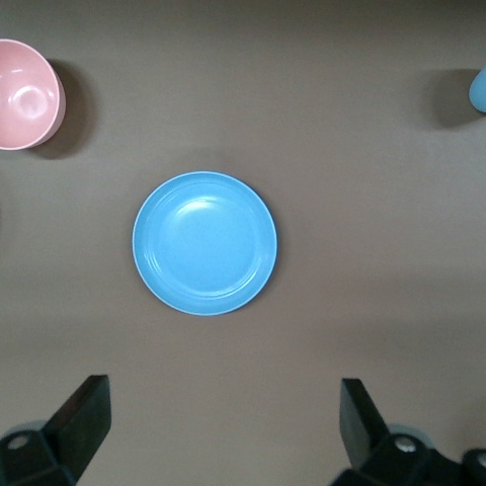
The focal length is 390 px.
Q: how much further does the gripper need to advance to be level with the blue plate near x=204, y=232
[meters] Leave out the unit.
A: 0.396
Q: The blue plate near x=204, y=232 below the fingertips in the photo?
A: no
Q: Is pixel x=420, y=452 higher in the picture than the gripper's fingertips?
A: no
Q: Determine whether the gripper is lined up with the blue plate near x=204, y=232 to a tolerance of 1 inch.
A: no
